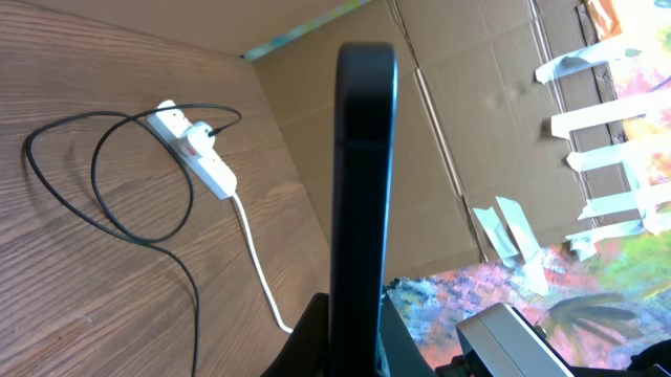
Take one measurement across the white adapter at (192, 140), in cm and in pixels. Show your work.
Physical size ≈ 18.9 cm
Edges: (165, 111), (236, 185)
Apparent size = √((236 - 165)² + (185 - 111)²) = 103 px
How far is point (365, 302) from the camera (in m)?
0.063
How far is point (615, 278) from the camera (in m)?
0.947
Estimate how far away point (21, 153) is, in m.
0.374
